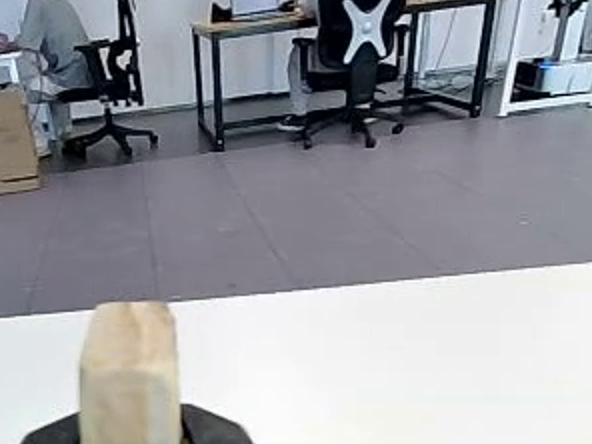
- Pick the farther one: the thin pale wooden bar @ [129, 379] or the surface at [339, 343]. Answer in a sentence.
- That's the surface at [339, 343].
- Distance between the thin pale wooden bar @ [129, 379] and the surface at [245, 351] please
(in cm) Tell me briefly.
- About 29.0 centimeters apart.
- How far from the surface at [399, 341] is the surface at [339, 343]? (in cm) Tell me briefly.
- 3.4 centimeters or so.
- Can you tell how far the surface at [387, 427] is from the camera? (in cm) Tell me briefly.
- Around 29.5 centimeters.
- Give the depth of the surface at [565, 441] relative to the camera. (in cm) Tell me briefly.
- Maybe 29.0 centimeters.
